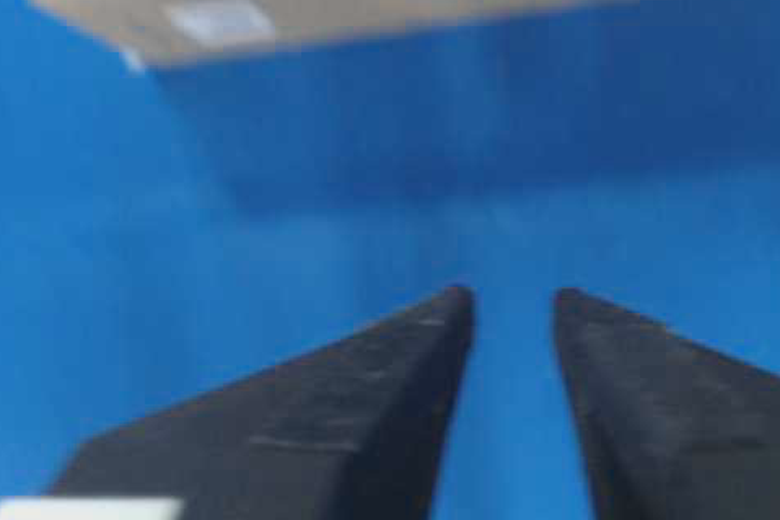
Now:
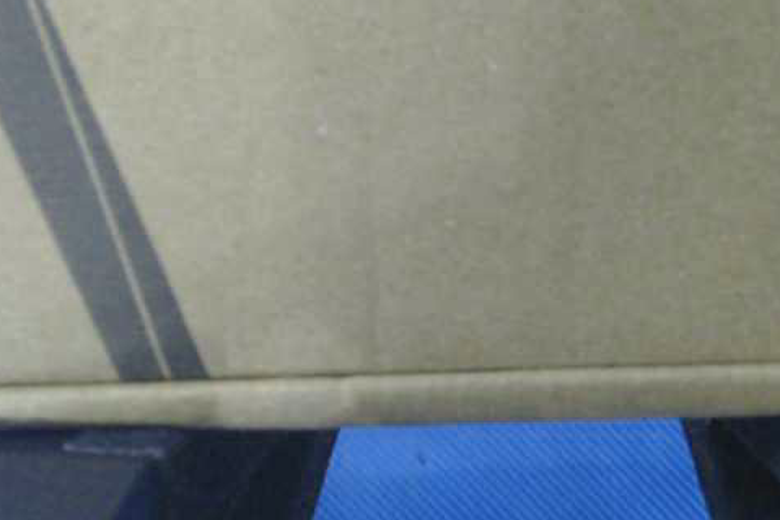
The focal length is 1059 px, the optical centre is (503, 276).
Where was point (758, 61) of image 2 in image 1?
out of view
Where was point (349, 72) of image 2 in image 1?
out of view
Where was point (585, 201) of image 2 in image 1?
out of view
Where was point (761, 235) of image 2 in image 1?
out of view
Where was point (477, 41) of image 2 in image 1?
out of view
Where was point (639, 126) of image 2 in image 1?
out of view
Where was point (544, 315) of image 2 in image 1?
out of view
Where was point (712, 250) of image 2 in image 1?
out of view
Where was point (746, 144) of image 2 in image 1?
out of view
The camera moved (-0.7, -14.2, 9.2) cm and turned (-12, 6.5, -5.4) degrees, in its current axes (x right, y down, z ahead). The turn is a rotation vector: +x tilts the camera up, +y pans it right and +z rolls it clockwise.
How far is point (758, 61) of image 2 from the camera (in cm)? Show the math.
Same point in image 1: out of view, so can't triangulate
Estimated depth ~ 8.1 cm
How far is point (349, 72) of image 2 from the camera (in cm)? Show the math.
Same point in image 1: out of view, so can't triangulate
Estimated depth ~ 8.1 cm
